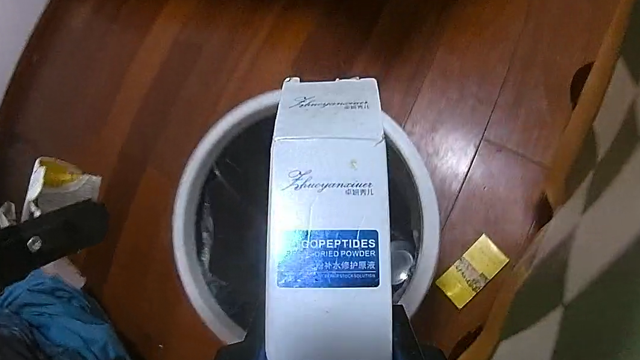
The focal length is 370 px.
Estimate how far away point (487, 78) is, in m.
0.506
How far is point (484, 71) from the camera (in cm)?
50.7
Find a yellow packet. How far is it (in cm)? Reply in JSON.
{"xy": [484, 260], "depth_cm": 48.2}
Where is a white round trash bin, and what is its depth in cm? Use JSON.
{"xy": [410, 182], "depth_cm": 28.3}
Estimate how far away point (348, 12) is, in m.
0.595
